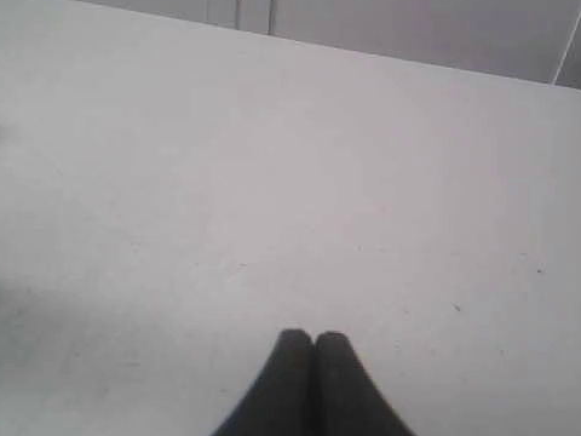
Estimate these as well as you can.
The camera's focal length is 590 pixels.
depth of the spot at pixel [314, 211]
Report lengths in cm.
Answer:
Roughly 43.6 cm
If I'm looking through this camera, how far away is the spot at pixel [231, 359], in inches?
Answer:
Roughly 12.6 in
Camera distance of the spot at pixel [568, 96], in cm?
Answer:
Roughly 65.3 cm
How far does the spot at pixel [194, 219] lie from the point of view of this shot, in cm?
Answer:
Roughly 41.6 cm
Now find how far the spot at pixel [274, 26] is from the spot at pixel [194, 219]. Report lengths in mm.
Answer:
Roughly 571 mm
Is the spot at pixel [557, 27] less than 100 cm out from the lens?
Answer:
Yes
